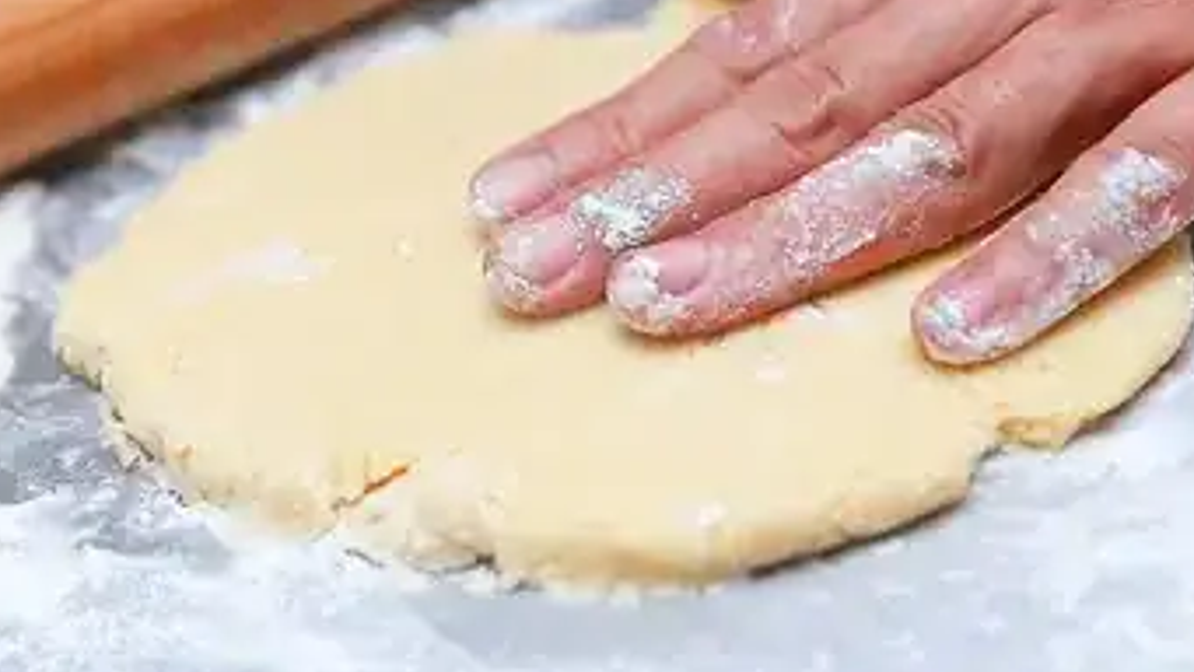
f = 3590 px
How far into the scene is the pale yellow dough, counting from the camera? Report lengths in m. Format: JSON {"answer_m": 0.525}
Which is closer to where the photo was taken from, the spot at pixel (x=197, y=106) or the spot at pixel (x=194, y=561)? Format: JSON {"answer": "spot at pixel (x=194, y=561)"}
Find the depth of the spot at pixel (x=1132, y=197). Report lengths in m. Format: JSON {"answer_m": 0.533}
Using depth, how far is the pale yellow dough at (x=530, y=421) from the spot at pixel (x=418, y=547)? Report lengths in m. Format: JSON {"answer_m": 0.024}
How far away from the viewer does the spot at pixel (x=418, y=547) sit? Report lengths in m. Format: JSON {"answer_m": 0.521}
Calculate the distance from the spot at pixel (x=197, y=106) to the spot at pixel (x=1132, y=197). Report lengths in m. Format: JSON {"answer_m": 0.176}
